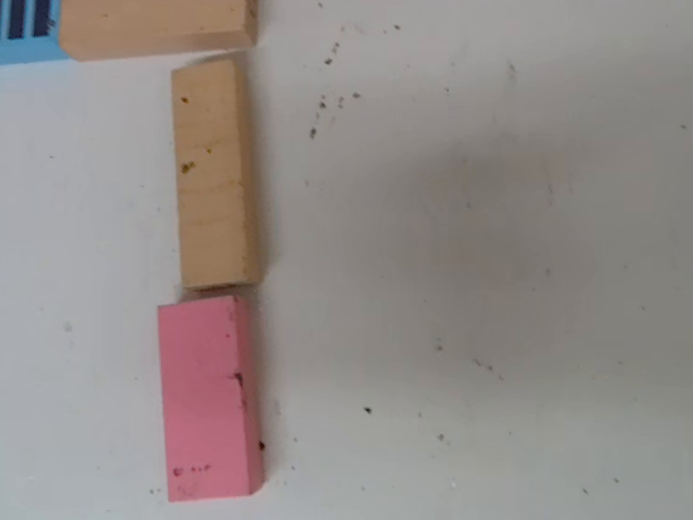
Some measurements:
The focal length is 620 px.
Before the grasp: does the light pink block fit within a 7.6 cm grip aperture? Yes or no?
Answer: yes
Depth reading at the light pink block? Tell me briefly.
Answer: Close to 20.7 cm.
